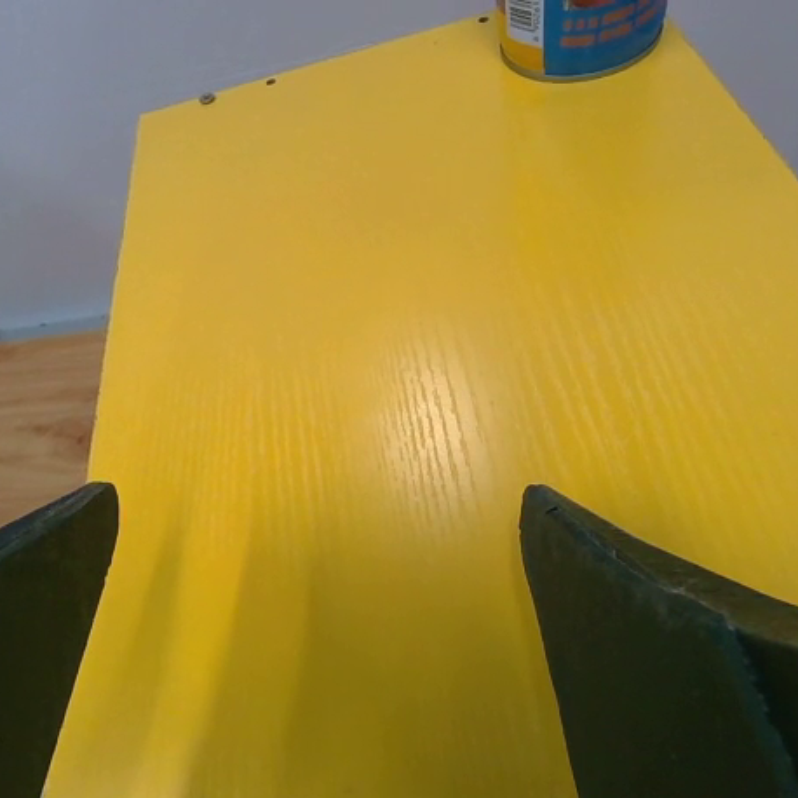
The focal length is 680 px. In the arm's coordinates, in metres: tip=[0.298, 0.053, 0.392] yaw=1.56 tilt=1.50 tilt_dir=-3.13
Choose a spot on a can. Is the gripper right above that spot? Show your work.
Can: pixel (553, 39)
Where the gripper would land: (350, 563)
Gap right in the picture ≈ 0.085 m
Gap up in the picture ≈ 0.193 m
Picture right, in the arm's axes = (cos(yaw), sin(yaw)) = (cos(1.56), sin(1.56)) = (0.011, 1.000)
Picture up, in the arm's axes = (-sin(yaw), cos(yaw)) = (-1.000, 0.011)
Move = gap right * picture right + gap up * picture up = 0.085 * (0.011, 1.000) + 0.193 * (-1.000, 0.011) = (-0.192, 0.087) m
New position = tip + move = (0.298, 0.053) + (-0.192, 0.087) = (0.106, 0.140) m
Length of the move = sqrt((-0.192)^2 + 0.087^2) = 0.211 m
Lined up (within 0.02 m)? 0.211 >= 0.02, so no
